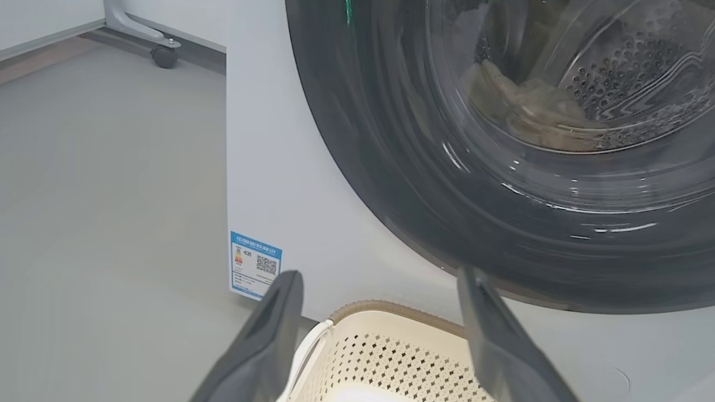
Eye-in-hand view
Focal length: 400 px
Tell me: pixel [642, 156] or pixel [26, 369], which is nearer the camera?
=> pixel [642, 156]
Is pixel [489, 215] further back in the scene than pixel [409, 253]? Yes or no?
=> no
distance from camera to pixel [75, 1]?
=> about 76.4 centimeters
